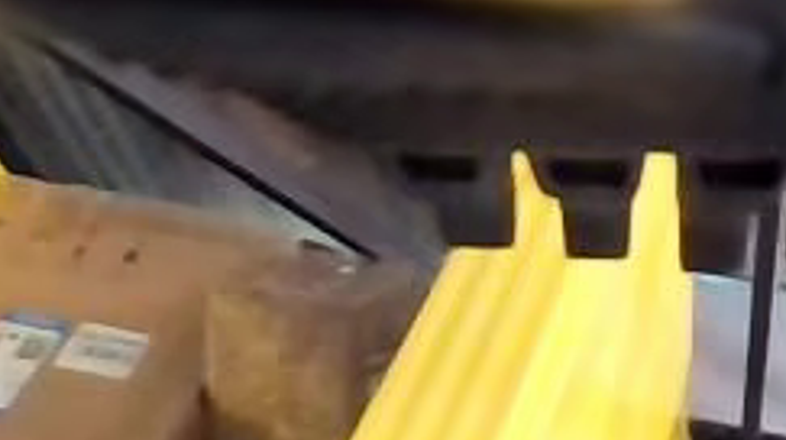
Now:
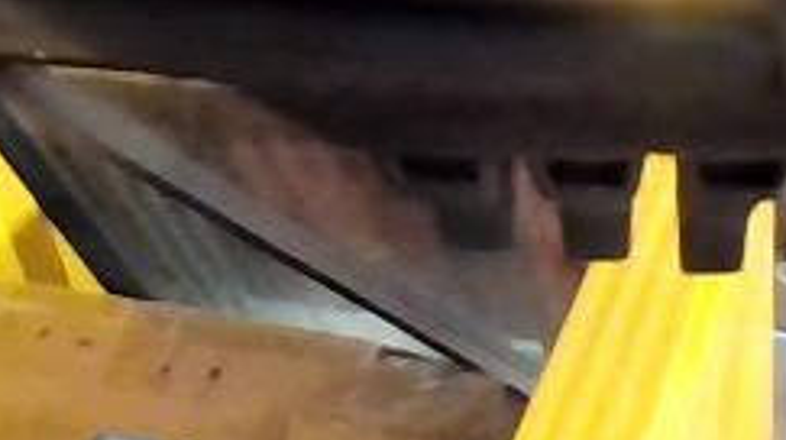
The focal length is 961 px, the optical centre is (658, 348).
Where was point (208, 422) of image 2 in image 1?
[123, 301]
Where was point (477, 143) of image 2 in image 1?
on the gripper
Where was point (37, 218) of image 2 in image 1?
out of view
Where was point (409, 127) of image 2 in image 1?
on the gripper
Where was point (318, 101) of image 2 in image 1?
on the gripper
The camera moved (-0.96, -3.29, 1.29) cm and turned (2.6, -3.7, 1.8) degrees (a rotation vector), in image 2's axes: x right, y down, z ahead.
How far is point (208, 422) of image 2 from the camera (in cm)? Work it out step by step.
In image 1: (123, 301)
Lens distortion: small
Without the rotation = (123, 301) rotated by (-2.6, 3.7, -1.8) degrees = (201, 361)
Disparity in y = 361 − 422 = -61 px
Pixels from centre = 361 − 348 = 13 px
Depth = (focal length × move down − pixels from centre × move ahead) ÷ disparity = (961 × (-3.29) − 13 × 1.29) ÷ (-61) = (-3161.69 − 16.77) ÷ (-61) = -3178.46 ÷ (-61) = 52.1 cm
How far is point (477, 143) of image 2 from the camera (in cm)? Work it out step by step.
In image 1: it moves with the camera, so can't triangulate
Estimated depth ≈ 7.3 cm
